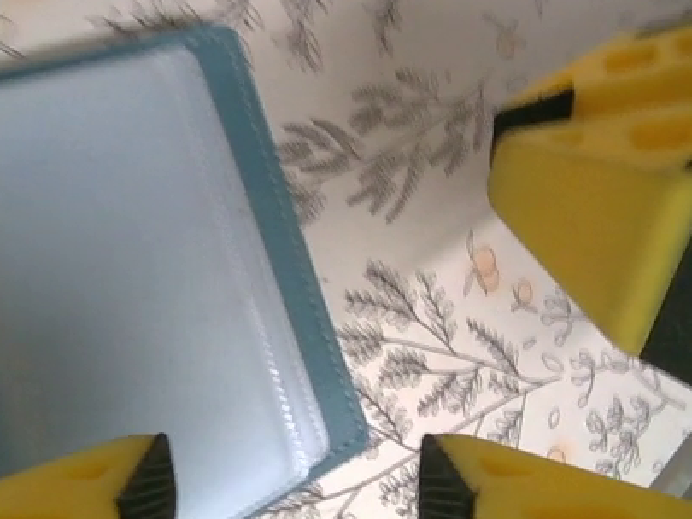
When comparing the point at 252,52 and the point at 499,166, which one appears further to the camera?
the point at 252,52

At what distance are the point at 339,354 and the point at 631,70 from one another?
0.292 feet

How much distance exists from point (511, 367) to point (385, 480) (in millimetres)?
58

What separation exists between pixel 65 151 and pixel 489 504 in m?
0.095

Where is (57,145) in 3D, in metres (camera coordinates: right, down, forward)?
(-0.054, -0.021, 0.119)

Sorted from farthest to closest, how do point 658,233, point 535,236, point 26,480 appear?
point 535,236 > point 658,233 > point 26,480

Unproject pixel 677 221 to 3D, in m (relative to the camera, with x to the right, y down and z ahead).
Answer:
(0.048, -0.006, 0.101)

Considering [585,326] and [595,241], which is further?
[585,326]

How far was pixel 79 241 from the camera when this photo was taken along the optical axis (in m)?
0.121

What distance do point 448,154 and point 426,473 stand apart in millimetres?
127

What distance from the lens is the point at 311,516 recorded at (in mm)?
164

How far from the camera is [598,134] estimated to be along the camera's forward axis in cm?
11.4

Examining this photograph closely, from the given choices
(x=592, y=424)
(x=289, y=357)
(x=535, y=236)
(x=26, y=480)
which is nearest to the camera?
(x=26, y=480)

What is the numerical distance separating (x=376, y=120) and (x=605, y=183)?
89 millimetres

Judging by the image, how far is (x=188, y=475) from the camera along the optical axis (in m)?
0.132

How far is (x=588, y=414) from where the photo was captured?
233mm

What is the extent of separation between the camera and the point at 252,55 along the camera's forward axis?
0.534 feet

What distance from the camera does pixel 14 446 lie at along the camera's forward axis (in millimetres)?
113

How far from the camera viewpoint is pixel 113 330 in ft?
0.408

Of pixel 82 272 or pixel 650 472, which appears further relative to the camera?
pixel 650 472

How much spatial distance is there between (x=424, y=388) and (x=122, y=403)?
9.1 centimetres

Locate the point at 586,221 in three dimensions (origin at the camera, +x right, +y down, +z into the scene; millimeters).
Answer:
(39, -6, 113)

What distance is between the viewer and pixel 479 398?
20.2cm
